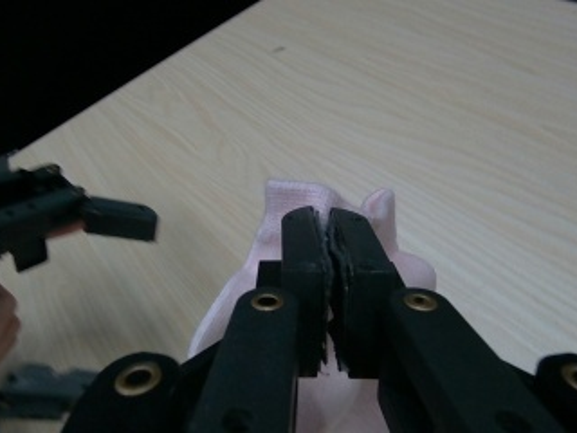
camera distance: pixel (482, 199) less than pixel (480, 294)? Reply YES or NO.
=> NO
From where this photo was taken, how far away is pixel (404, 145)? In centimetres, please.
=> roughly 31.8 cm
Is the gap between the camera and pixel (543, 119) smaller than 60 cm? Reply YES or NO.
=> YES
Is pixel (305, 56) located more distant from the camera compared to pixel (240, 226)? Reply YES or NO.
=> YES
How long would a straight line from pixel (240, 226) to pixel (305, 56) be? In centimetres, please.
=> roughly 21.8 cm
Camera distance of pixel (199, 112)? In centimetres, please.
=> roughly 39.8 cm
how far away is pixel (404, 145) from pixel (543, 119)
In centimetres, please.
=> roughly 10.8 cm
